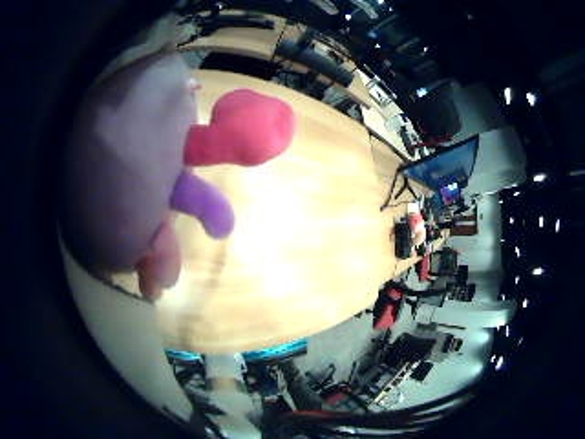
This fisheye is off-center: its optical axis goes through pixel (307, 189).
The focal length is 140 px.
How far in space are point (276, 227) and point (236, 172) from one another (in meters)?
0.144

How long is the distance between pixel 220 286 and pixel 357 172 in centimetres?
49.7

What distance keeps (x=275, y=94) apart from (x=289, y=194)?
1.023 ft

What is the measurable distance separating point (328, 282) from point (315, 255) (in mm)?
92

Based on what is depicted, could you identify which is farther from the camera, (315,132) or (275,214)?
(315,132)

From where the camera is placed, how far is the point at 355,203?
422 millimetres

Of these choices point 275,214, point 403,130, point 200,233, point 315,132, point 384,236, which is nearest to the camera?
point 200,233

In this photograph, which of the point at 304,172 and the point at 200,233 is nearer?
the point at 200,233

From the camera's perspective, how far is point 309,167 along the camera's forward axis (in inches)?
14.03

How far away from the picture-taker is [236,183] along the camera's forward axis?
261mm

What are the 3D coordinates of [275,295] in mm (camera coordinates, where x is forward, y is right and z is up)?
(258, -64, -210)

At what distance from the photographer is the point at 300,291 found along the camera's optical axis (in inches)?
11.31

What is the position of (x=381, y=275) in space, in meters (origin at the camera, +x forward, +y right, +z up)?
(0.511, 0.342, -0.338)

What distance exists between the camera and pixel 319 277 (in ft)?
1.041

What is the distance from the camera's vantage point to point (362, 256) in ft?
1.327

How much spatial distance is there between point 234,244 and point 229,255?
0.024 meters

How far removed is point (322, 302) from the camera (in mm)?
309

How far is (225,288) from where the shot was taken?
0.215 m

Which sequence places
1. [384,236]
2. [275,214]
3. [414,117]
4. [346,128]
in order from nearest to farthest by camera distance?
[275,214] → [346,128] → [384,236] → [414,117]

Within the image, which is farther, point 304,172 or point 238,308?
point 304,172

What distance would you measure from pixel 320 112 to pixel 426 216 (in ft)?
3.753

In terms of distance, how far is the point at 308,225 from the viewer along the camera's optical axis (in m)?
0.326

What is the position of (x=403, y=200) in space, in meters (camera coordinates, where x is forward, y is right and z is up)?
(0.707, 0.590, -0.006)
